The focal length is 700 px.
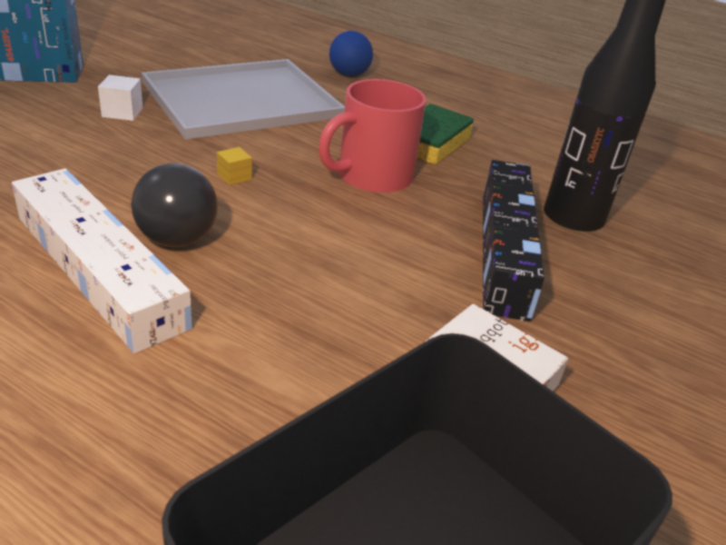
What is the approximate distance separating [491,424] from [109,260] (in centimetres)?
28.1

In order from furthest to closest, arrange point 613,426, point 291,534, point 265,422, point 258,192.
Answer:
point 258,192
point 613,426
point 265,422
point 291,534

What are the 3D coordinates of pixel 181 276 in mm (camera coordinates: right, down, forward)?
(-140, 3, 537)

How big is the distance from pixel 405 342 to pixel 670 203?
1.243 feet

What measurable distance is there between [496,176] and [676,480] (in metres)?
0.304

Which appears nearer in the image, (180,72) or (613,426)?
(613,426)

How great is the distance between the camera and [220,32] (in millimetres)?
993

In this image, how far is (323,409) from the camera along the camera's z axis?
338 millimetres

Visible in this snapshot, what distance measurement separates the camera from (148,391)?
441 millimetres

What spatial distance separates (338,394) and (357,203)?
0.334 m

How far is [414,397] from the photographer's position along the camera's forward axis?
403mm

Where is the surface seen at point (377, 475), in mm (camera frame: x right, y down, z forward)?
(8, 117, 403)

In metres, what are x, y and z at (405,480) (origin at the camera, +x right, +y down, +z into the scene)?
(0.024, 0.120, 0.402)

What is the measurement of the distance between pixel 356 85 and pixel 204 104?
0.678 feet

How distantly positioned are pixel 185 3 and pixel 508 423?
92.7cm

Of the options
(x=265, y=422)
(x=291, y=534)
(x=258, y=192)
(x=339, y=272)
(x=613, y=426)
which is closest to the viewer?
(x=291, y=534)

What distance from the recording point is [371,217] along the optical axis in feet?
2.084

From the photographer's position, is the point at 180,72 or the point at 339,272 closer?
the point at 339,272

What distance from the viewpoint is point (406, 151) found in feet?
2.154

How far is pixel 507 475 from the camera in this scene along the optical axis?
1.338 feet

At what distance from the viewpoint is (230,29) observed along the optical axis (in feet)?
3.306

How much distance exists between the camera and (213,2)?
110.3cm
